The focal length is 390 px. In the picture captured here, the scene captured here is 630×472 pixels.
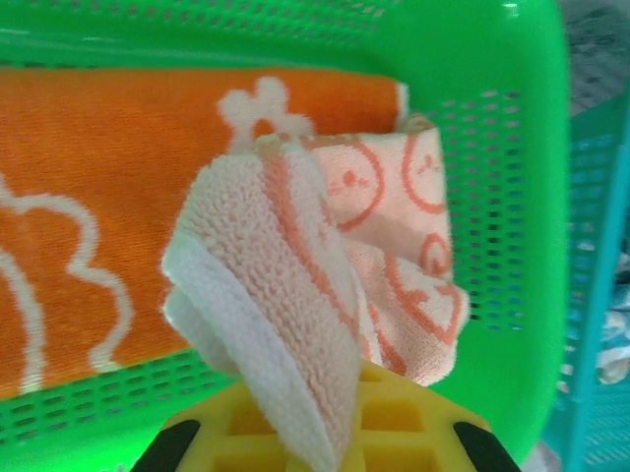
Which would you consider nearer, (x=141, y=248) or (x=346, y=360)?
(x=346, y=360)

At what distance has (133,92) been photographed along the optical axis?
0.17 metres

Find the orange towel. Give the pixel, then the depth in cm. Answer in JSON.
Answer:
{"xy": [108, 187], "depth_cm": 16.6}

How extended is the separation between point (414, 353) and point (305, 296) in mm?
86

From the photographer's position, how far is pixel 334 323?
0.209 ft

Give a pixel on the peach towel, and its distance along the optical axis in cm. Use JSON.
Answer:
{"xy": [399, 211], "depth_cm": 17.8}

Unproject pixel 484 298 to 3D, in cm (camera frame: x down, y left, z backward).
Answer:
(3.5, -9.4, -22.0)

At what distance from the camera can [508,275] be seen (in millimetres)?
209

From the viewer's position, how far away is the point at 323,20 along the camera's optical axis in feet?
0.63

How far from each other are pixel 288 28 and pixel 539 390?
22.8cm

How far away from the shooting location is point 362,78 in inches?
8.49

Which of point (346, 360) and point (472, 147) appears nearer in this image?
point (346, 360)

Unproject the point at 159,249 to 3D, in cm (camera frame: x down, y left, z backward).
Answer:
(0.6, 7.4, -17.9)

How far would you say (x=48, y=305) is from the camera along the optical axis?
0.16m

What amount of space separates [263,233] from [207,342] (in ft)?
0.07

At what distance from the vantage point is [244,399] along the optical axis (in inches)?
2.77

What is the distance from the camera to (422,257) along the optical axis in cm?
18.2

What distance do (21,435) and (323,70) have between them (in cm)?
23.1

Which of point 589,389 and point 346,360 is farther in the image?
point 589,389
